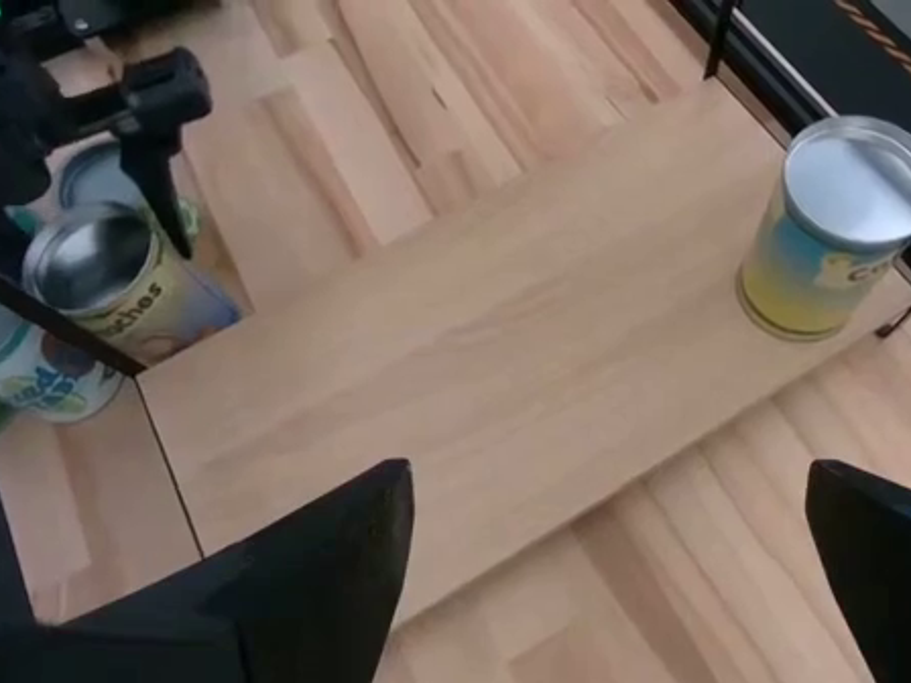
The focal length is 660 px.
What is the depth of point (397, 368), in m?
0.367
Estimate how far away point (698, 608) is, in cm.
35.6
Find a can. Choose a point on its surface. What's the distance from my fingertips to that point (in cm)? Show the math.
Where the fingertips would meet: at (620, 482), depth ≈ 10.9 cm
Can: at (859, 190), depth ≈ 28.8 cm
Ahead = object depth - fingertip depth = 28.8 - 10.9 = 17.9 cm
Right of the fingertips ≈ 12.2 cm
Down from the fingertips ≈ -9.7 cm
Straight-line distance = sqrt(ahead^2 + right^2 + down^2) = sqrt(17.9^2 + 12.2^2 + (-9.7)^2) = 23.7 cm
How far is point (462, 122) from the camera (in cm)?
48.9
